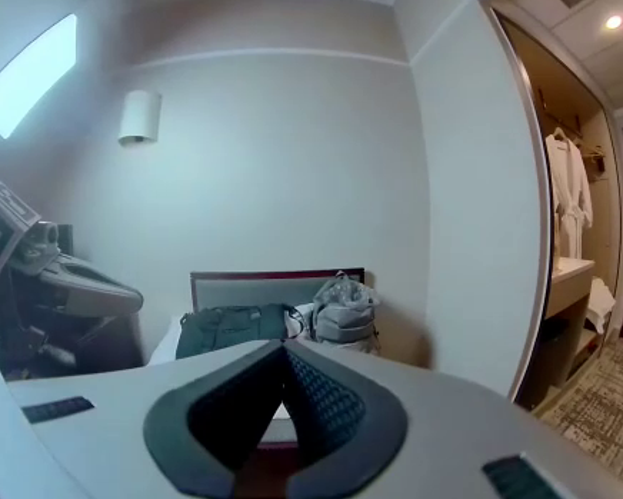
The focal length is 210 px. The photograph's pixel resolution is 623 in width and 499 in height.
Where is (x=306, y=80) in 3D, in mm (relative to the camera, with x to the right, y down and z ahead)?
(-3, -946, 1013)

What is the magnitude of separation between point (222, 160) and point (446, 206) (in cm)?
122.2

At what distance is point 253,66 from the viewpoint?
950 millimetres

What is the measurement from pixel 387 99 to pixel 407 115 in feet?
0.507

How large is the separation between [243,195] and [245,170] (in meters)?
0.127

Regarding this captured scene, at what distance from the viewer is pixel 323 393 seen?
79mm

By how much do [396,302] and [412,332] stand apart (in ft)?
0.847

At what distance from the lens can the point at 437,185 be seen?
1.137 metres

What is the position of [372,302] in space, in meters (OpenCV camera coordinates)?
(0.261, 0.227, 0.918)

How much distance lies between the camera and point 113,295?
159 millimetres

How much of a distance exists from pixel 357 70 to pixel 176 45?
3.775ft

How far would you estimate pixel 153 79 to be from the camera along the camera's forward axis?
0.847 m

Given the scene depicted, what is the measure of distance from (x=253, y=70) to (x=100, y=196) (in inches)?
45.89

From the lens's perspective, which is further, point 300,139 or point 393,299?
point 393,299

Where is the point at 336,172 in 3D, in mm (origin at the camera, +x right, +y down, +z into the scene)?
(138, -403, 1096)

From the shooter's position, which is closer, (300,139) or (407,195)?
(300,139)

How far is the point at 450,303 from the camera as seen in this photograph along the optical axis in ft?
3.581

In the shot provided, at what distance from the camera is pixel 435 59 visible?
2.965 feet

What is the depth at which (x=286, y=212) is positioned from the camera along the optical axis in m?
1.072

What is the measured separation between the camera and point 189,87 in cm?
90.1

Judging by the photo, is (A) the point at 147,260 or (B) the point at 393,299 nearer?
(A) the point at 147,260
